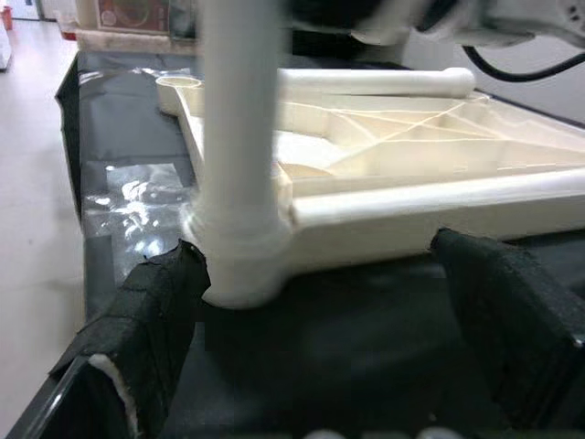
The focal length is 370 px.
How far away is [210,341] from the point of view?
6.24 inches

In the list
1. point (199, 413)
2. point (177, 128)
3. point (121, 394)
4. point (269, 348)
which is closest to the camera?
point (121, 394)

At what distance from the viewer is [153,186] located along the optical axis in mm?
272

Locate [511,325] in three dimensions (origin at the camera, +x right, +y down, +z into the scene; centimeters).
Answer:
(4.2, 2.1, 7.1)

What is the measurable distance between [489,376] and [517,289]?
0.021 m

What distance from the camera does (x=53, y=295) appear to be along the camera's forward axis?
3.296ft

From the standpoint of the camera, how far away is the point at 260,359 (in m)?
0.154

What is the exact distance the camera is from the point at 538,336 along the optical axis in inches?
2.53

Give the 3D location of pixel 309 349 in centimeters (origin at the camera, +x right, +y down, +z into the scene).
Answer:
(0.7, 5.8, 16.1)

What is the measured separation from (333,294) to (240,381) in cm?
6.5

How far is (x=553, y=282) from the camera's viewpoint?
0.069 metres

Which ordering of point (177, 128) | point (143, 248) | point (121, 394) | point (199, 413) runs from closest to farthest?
point (121, 394) → point (199, 413) → point (143, 248) → point (177, 128)

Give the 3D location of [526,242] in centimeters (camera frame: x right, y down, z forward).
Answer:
(15.4, 1.8, 24.1)

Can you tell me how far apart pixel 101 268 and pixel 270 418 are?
119mm

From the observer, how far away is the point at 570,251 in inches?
9.60

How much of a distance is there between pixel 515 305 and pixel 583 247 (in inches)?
9.40

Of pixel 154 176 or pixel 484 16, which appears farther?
pixel 154 176

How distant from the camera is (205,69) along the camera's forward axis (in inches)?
5.26

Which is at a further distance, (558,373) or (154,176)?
(154,176)

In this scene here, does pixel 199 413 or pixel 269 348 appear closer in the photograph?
pixel 199 413

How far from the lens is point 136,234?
22.0 cm

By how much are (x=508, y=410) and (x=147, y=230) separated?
0.203m

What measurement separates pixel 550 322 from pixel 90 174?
29.9 cm
